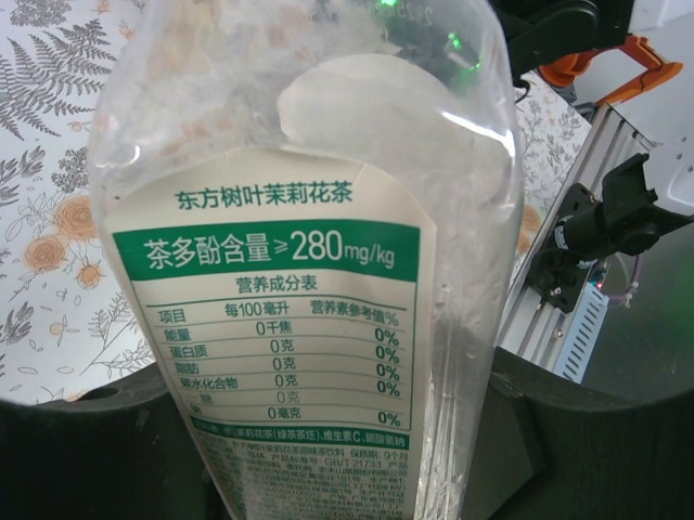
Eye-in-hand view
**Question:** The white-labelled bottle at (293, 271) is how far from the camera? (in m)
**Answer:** 0.060 m from the camera.

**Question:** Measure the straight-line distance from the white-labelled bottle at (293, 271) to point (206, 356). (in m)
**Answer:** Around 0.021 m, point to point.

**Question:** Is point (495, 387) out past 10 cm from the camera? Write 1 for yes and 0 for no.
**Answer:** 0

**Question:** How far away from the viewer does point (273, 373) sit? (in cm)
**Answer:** 6.8 cm, roughly.

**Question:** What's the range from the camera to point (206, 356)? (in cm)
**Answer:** Looks like 6.7 cm.

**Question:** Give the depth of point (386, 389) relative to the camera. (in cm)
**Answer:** Maybe 6.9 cm.

